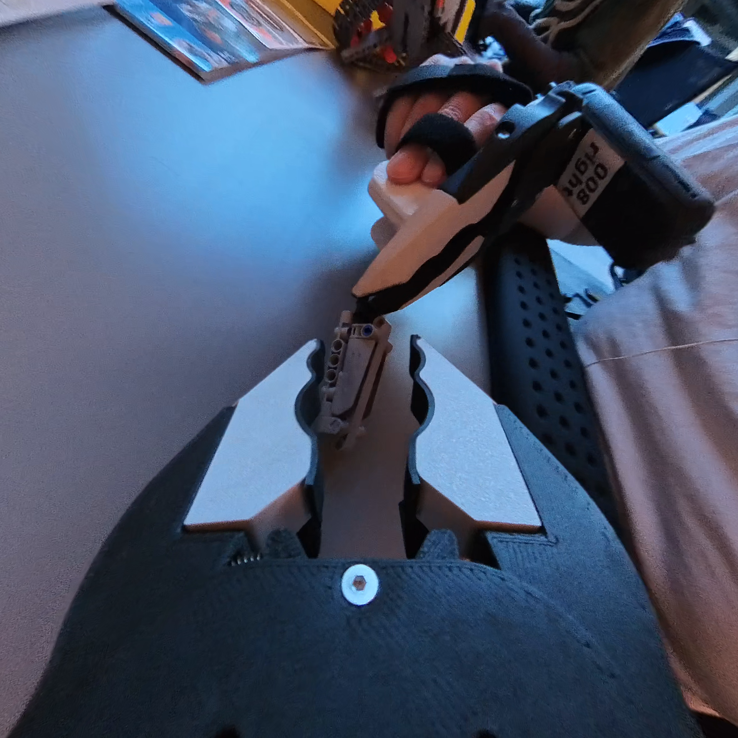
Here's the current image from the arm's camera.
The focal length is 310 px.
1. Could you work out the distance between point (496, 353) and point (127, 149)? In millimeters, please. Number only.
282
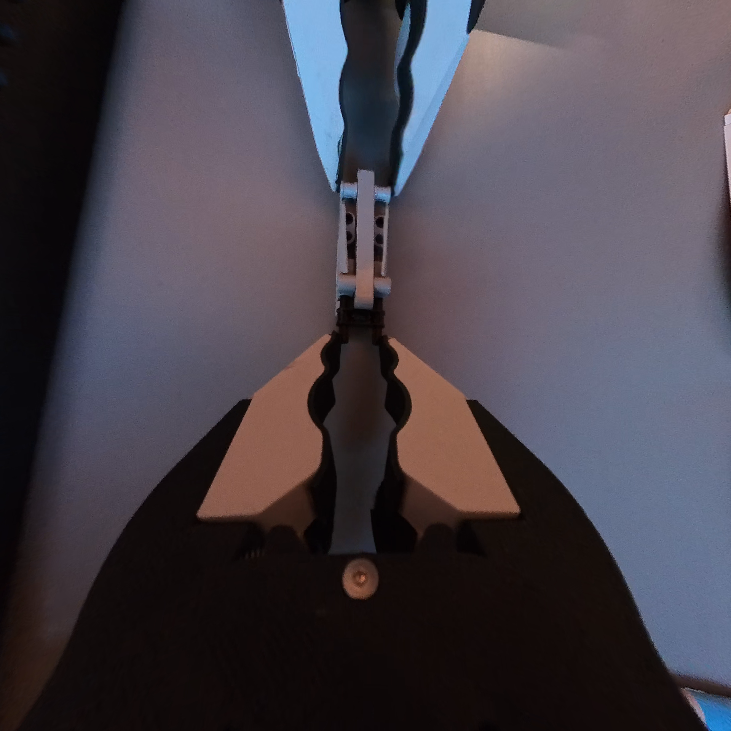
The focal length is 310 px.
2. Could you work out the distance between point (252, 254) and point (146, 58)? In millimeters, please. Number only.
119
